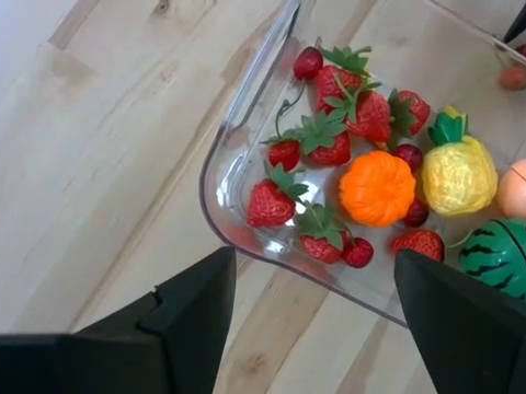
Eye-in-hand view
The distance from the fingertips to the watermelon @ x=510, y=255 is 18 cm.
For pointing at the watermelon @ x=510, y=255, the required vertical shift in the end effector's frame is down.
